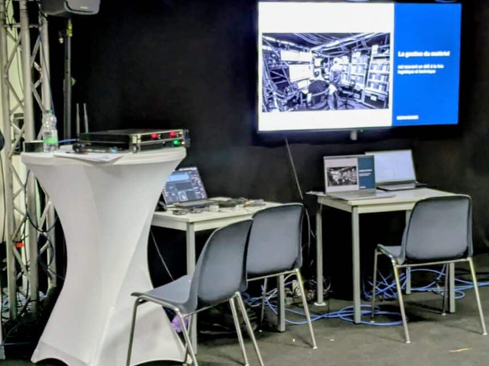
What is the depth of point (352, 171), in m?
5.534
